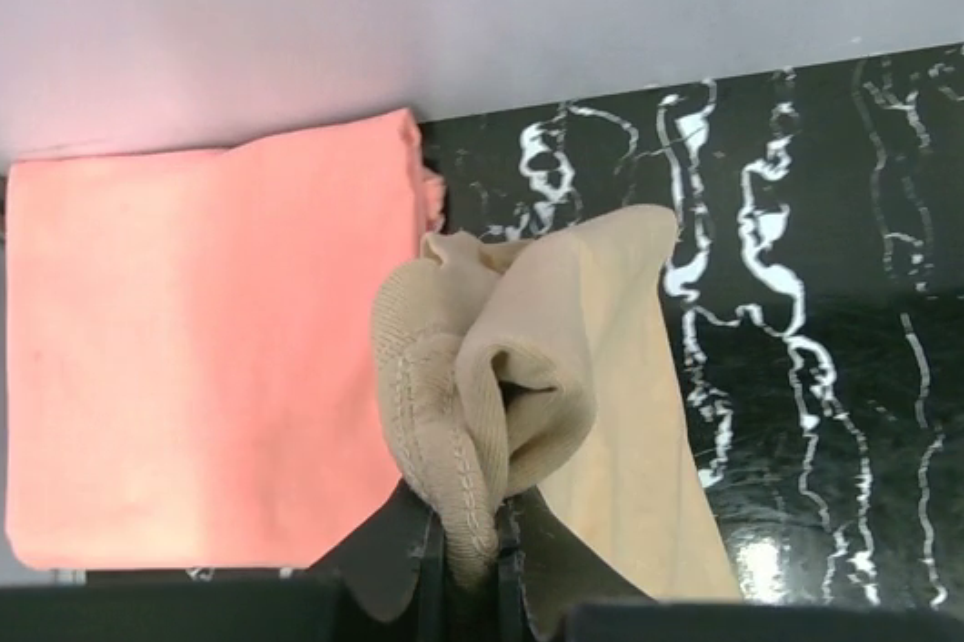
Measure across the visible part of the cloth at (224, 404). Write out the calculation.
Physical size ≈ 21.0 cm
Edge pixels: (224, 150), (224, 566)
Size in pixels = 566 − 150 = 416 px
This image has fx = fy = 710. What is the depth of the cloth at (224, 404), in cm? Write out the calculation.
Depth = focal length × physical size / size in pixels = 710 × 21.0 / 416 = 35.8 cm
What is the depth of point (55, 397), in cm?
35.8
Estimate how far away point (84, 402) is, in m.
0.36
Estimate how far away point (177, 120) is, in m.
0.34
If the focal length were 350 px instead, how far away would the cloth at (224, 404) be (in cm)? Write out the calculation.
Depth = focal length × physical size / size in pixels = 350 × 21.0 / 416 = 17.7 cm
